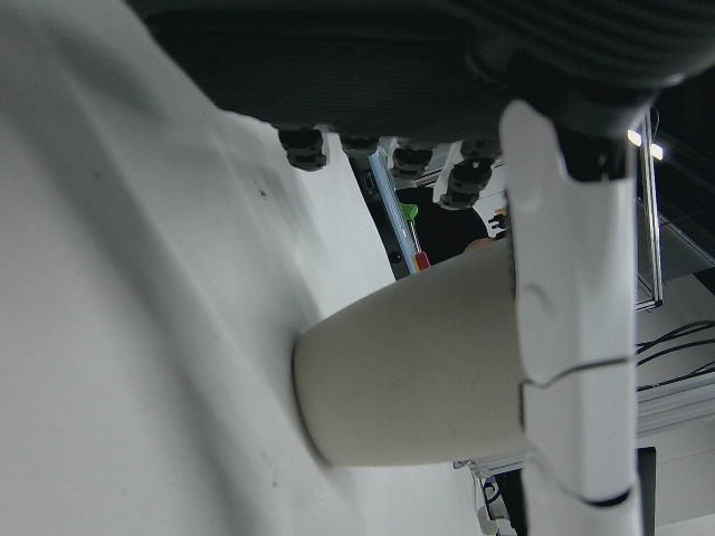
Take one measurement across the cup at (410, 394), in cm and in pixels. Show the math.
Actual size ≈ 6.4 cm
Endpoints: (399, 281), (418, 465)
Size in the image = √((418 − 399)² + (465 − 281)²) = 185 px
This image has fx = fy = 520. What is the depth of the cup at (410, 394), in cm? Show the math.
Distance from the camera = focal length × actual size ÷ size in the image = 520 × 6.4 ÷ 185 = 18.0 cm
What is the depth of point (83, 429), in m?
0.088
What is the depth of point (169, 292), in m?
0.128
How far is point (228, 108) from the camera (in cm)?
9.3
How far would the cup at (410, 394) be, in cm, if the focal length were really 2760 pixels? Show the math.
Distance from the camera = focal length × actual size ÷ size in the image = 2760 × 6.4 ÷ 185 = 95.5 cm
